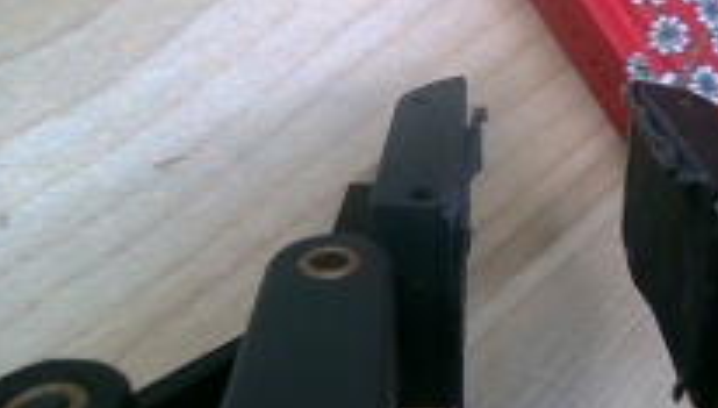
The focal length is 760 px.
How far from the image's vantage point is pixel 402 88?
114 mm

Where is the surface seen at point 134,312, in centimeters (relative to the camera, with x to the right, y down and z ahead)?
(-2.7, 1.3, 10.0)

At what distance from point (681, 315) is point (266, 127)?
0.197ft

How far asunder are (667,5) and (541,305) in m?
0.052

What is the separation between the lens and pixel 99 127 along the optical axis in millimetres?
103

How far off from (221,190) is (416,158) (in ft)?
0.119

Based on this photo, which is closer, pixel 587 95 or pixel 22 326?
pixel 22 326

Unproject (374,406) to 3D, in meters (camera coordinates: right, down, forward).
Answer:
(0.001, 0.014, 0.054)

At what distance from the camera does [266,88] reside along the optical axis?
10.9cm

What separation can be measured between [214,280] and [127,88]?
28 mm

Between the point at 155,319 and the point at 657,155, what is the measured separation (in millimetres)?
64

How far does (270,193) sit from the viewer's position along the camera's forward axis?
10.6cm

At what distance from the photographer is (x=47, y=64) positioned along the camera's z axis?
0.103 metres

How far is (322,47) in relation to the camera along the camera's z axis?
112 mm

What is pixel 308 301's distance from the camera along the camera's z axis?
0.066m

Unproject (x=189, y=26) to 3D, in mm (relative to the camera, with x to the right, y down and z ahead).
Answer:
(-23, -25, 108)

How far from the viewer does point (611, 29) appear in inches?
4.36

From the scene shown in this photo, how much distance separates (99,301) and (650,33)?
0.284 feet

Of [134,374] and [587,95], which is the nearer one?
[134,374]

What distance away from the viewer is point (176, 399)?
6.8 centimetres
